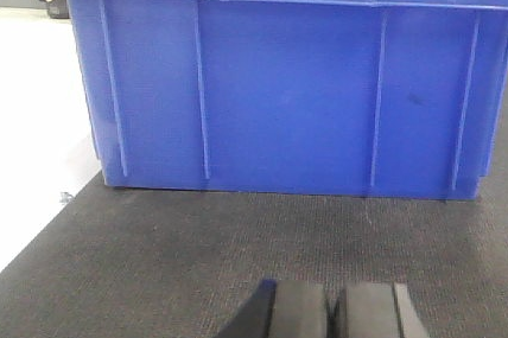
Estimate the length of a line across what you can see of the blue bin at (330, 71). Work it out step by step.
True size ≈ 32.0 cm
Opposite edges: (81, 62), (504, 78)
Apparent size = sqrt((504 - 81)^2 + (78 - 62)^2) = 423 px
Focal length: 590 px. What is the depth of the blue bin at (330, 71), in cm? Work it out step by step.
Depth = focal length * true size / apparent size = 590 * 32.0 / 423 = 44.6 cm
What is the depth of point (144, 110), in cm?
46.2
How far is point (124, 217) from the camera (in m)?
0.444
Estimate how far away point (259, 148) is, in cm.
47.5
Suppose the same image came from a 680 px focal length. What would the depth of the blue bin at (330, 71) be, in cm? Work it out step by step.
Depth = focal length * true size / apparent size = 680 * 32.0 / 423 = 51.4 cm
